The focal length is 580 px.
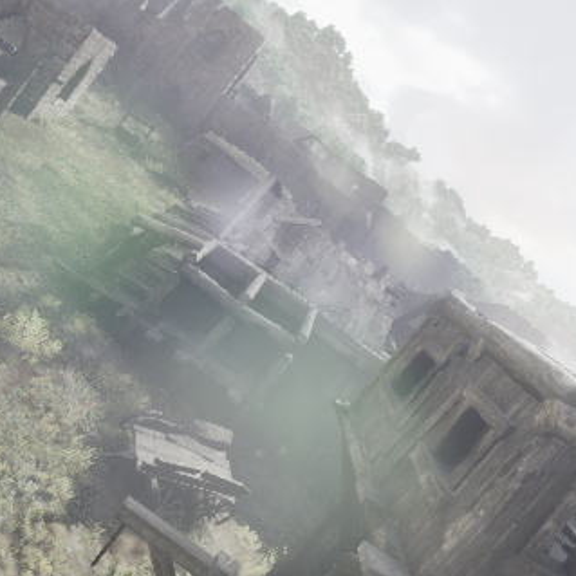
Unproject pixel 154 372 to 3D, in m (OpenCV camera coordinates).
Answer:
(-4.30, 2.66, 19.80)

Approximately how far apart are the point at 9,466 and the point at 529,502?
1037 cm

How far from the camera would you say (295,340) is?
63.1 feet

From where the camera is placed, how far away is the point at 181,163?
4288 centimetres

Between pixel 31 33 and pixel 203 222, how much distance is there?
1458cm

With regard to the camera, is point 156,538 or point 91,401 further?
point 91,401

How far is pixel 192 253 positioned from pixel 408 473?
12308 mm

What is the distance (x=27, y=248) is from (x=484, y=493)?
1664cm

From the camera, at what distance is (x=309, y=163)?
51.4 meters

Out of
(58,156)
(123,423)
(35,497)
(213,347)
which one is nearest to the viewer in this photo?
(35,497)

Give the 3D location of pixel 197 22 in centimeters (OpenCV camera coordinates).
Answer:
(-759, -2272, 4782)

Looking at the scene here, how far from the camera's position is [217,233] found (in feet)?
71.4

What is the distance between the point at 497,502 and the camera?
6769 millimetres

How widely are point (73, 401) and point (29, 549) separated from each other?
433cm

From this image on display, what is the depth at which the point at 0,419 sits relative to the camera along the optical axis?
44.1ft

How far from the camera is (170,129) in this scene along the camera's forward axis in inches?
1881

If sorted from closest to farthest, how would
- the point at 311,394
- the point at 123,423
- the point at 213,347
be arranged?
the point at 123,423, the point at 213,347, the point at 311,394

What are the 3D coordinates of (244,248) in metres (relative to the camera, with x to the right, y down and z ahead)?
(-1.58, -1.61, 22.11)

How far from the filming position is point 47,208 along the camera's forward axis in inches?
938

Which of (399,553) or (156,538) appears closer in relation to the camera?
(156,538)

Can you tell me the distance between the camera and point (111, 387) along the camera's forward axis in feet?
54.4

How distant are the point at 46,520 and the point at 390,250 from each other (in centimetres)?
6789

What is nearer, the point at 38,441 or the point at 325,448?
the point at 38,441
